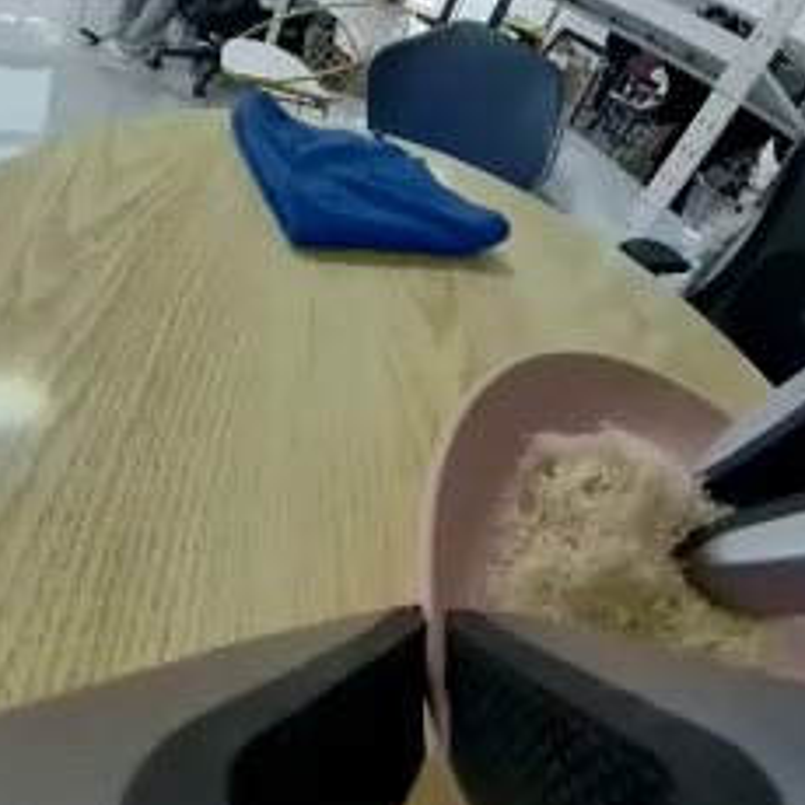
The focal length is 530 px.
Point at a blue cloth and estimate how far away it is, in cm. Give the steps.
Position in the image: (341, 187)
Endpoints: (242, 155), (480, 248)
Span in pixels = sqrt((480 - 242)^2 + (248 - 155)^2) = 256 px
Real span: about 14.8 cm
Depth = focal length * real span / span in pixels = 530 * 14.8 / 256 = 30.6 cm
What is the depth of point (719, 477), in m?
0.156
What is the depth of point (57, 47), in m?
2.117
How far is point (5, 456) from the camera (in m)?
0.117
